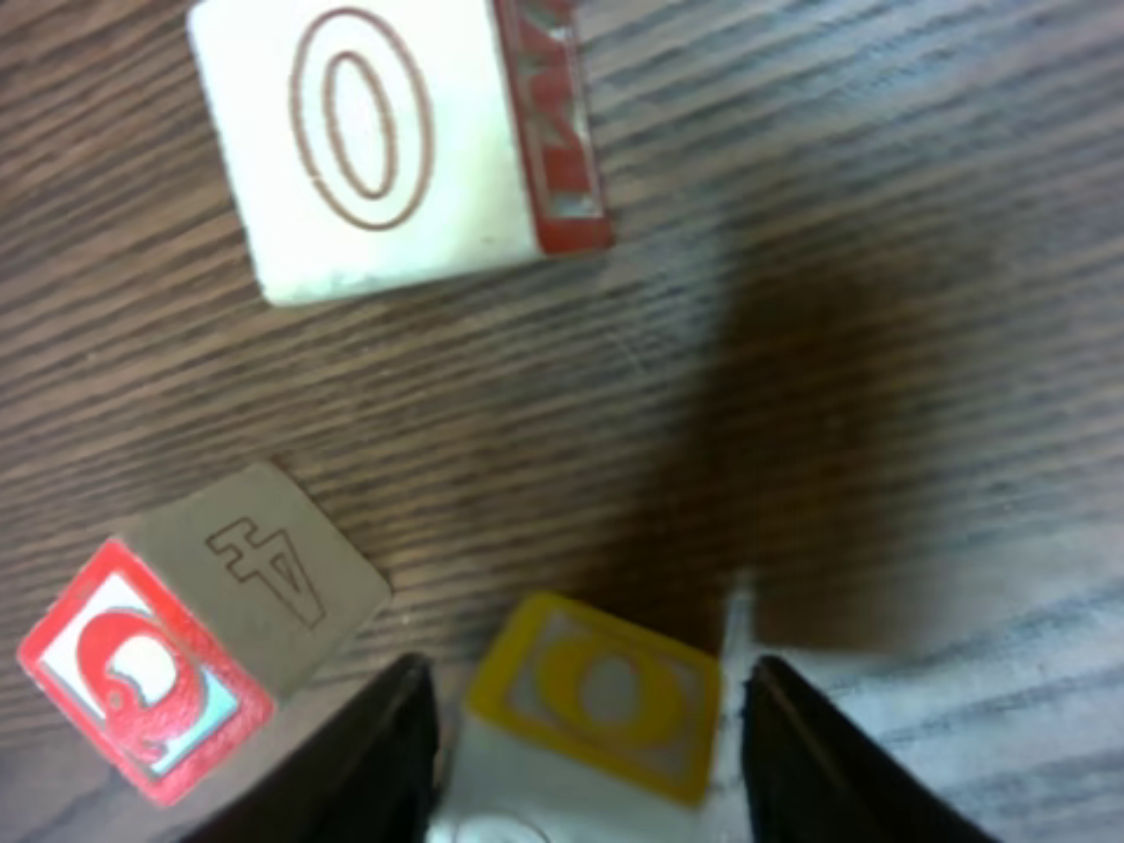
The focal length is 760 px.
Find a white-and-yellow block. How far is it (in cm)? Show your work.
Pixel: (588, 717)
Opposite edges: (463, 713), (710, 755)
Size in the image = sqrt((710 - 463)^2 + (755 - 713)^2) = 251 px
Real size ≈ 2.9 cm
Depth = focal length * real size / size in the image = 760 * 2.9 / 251 = 8.8 cm
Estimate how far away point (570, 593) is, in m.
0.112
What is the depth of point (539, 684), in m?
0.092
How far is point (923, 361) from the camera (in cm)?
9.2
